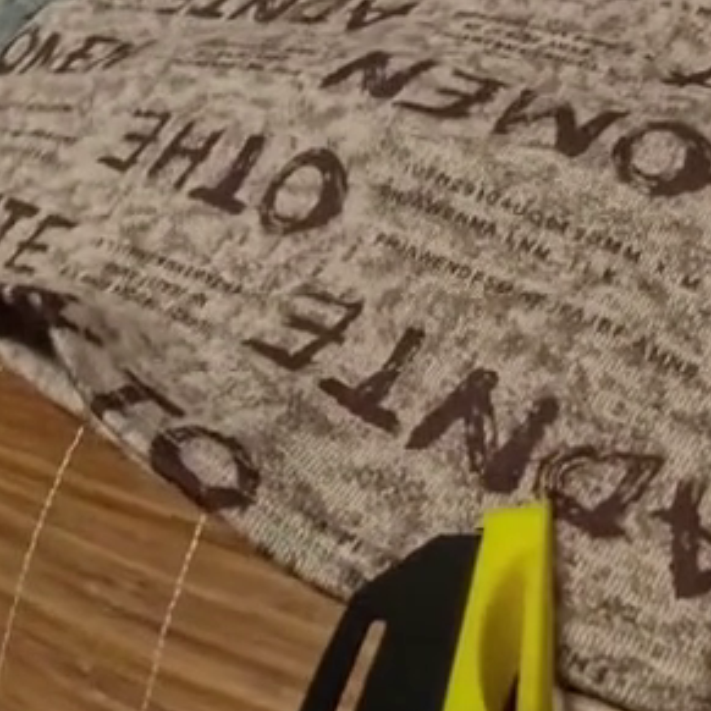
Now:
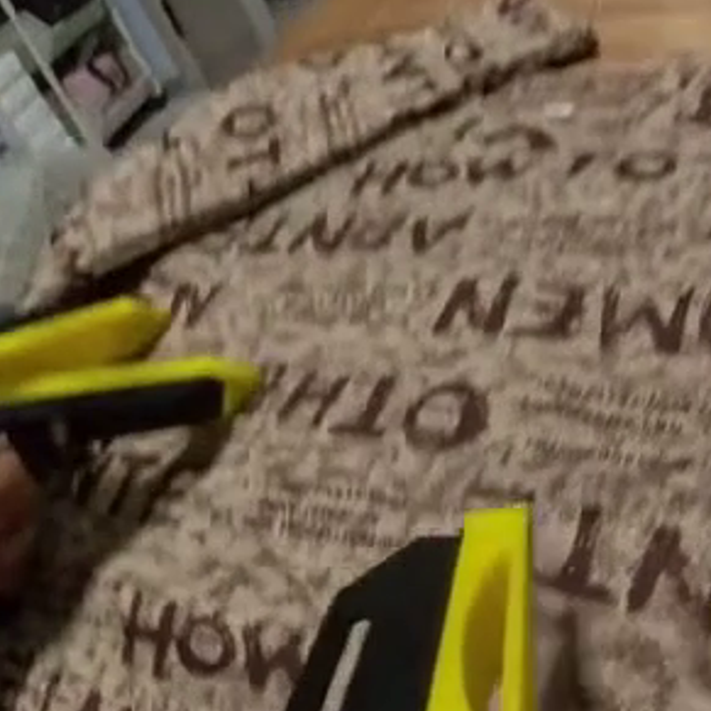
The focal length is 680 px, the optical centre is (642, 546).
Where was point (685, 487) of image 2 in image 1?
[521, 325]
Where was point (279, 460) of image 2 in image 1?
[130, 219]
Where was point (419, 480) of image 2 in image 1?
[247, 260]
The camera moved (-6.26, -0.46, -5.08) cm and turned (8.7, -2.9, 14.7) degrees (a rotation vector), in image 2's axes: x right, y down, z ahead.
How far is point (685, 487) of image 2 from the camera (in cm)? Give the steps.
In image 1: (521, 325)
Lens distortion: too large to triangulate
Depth ~ 29.0 cm
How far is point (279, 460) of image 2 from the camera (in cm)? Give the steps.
In image 1: (130, 219)
Lens distortion: too large to triangulate
Depth ~ 31.7 cm
